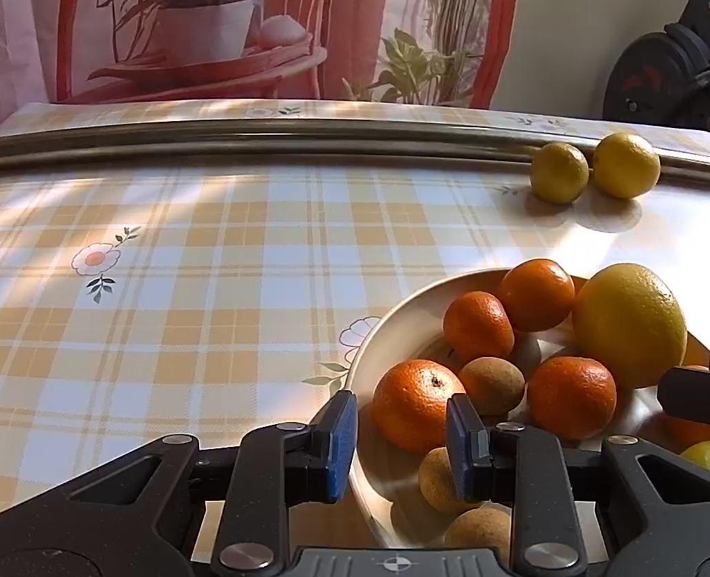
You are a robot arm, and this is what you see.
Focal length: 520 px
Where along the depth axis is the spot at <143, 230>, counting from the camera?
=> Approximately 0.308 m
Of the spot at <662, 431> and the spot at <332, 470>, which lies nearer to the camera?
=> The spot at <332, 470>
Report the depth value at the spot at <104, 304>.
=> Approximately 0.256 m
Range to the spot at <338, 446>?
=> Approximately 0.112 m
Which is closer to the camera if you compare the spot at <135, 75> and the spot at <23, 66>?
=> The spot at <23, 66>
